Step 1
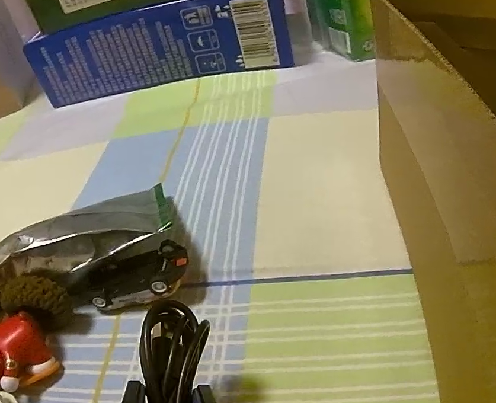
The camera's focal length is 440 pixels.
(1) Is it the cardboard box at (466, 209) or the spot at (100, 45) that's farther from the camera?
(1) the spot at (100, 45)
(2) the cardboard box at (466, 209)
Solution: 1
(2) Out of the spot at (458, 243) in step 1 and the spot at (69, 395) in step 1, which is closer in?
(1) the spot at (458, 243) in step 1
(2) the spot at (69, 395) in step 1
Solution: 1
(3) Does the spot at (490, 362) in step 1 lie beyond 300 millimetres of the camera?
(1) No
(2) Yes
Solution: 1
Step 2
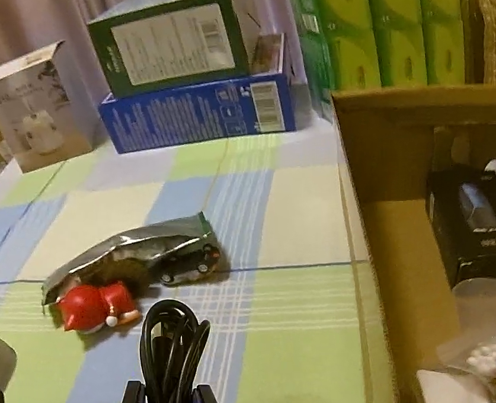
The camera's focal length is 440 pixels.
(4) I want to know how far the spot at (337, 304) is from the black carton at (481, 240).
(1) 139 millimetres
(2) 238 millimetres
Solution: 1
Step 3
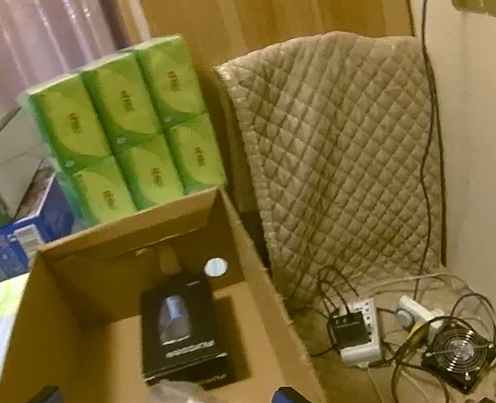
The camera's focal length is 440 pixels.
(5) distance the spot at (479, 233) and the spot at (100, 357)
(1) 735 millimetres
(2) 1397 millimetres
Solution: 1
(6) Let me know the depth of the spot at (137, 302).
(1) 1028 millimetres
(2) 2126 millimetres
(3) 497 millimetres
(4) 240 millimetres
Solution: 3
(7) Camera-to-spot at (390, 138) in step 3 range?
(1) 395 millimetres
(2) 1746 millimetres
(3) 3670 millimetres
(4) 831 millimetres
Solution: 4
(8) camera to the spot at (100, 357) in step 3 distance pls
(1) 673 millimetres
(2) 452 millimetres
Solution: 2
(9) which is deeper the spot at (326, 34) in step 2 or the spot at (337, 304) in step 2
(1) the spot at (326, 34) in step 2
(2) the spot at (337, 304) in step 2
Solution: 1
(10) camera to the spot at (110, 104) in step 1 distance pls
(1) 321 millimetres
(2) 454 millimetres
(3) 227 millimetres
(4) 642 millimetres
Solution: 2
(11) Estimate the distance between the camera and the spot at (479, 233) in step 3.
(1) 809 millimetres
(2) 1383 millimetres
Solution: 1
